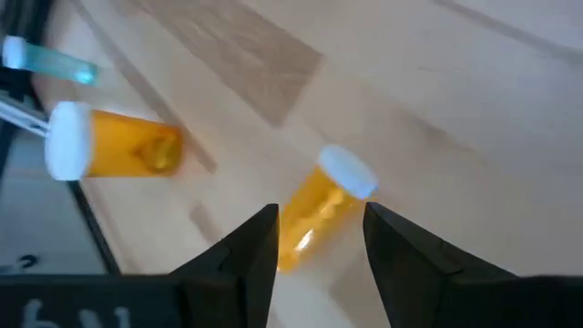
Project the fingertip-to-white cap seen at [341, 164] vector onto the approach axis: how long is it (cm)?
3.4cm

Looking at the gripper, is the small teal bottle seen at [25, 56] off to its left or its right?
left

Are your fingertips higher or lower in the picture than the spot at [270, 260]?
higher

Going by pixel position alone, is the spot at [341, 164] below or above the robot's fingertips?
above

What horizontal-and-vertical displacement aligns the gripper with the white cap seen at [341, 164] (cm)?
right 1.1cm and up 0.7cm

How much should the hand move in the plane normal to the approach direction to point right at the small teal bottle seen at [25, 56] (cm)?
left 23.9cm and up 5.5cm

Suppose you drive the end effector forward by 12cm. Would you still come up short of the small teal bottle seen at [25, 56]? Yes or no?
yes

